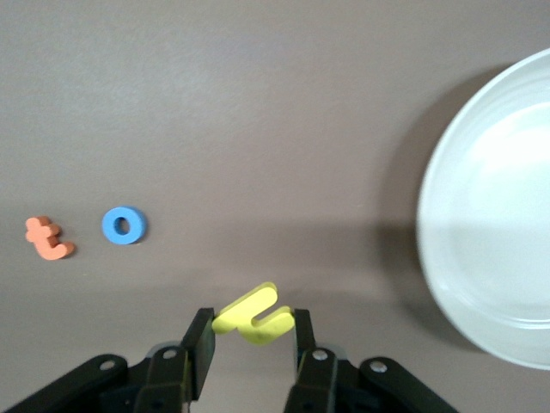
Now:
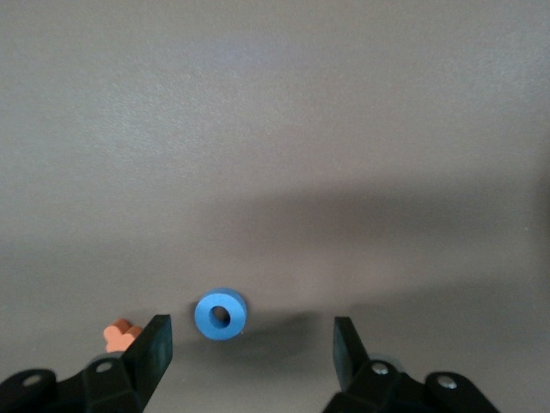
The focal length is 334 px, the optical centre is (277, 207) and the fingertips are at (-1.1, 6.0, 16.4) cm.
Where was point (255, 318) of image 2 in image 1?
[150, 232]
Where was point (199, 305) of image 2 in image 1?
[108, 213]
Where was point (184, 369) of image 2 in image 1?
[85, 263]
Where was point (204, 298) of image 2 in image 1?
[113, 208]
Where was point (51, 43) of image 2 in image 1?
out of view
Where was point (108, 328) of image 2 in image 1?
[31, 219]
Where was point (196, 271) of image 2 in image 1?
[112, 188]
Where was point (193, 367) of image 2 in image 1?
[94, 263]
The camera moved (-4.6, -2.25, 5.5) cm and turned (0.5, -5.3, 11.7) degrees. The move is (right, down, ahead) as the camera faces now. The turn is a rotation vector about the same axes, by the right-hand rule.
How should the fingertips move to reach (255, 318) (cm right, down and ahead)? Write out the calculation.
In image 1: (150, 232)
Lens distortion: small
With the camera's turn undone = (150, 232) rotated by (-0.5, 5.3, -11.7) degrees = (192, 256)
Shift in x = 192 − 255 = -63 px
Pixels from centre = 192 − 277 = -85 px
Depth = (focal length × move right − pixels from centre × move ahead) ÷ shift = (334 × (-4.6) − (-85) × 5.5) ÷ (-63) = (-1536.4 − (-467.5)) ÷ (-63) = -1068.9 ÷ (-63) = 17.0 cm
Right of the camera = (x − centre x) × depth ÷ focal length = (255 − 277) × 17.0 ÷ 334 = -1.1 cm
Down from the camera = (y − centre y) × depth ÷ focal length = (318 − 207) × 17.0 ÷ 334 = 5.6 cm
From the fingertips = (right, down, depth) − fingertips = (-1.1, 5.6, 17.0) − (-1.1, 6.0, 16.4) = (0.0, -0.4, 0.6) cm
If I closed now, would that point be between the fingertips? maybe
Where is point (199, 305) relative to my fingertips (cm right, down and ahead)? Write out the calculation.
In image 1: (108, 213)
Lens distortion: small
With the camera's turn undone = (108, 213) rotated by (-0.5, 5.3, -11.7) degrees = (150, 245)
Shift in y = 245 − 305 = -60 px
Pixels from centre = 245 − 207 = 38 px
Depth = (focal length × move down − pixels from centre × move ahead) ÷ shift = (334 × (-2.25) − 38 × 5.5) ÷ (-60) = (-751.5 − 209) ÷ (-60) = -960.5 ÷ (-60) = 16.0 cm
Right of the camera = (x − centre x) × depth ÷ focal length = (199 − 277) × 16.0 ÷ 334 = -3.7 cm
Down from the camera = (y − centre y) × depth ÷ focal length = (305 − 207) × 16.0 ÷ 334 = 4.7 cm
From the fingertips = (right, down, depth) − fingertips = (-3.7, 4.7, 16.0) − (-1.1, 6.0, 16.4) = (-2.6, -1.3, -0.4) cm
If I closed now, would that point be between the fingertips? maybe
